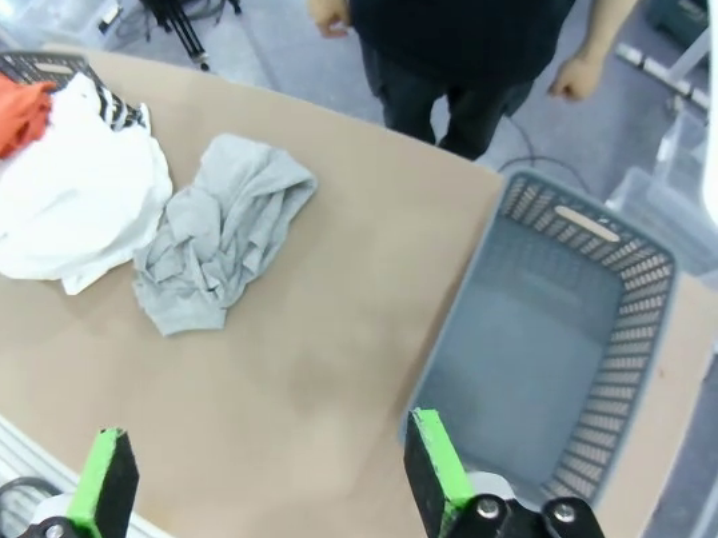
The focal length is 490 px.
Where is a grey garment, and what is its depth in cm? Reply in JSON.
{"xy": [224, 224], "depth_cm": 55.9}
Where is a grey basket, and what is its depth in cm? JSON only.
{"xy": [535, 375], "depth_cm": 52.4}
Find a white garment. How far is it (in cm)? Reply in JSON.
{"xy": [64, 211], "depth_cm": 51.8}
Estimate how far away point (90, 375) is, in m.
0.621
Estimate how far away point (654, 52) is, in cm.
138.2
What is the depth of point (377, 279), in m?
0.572
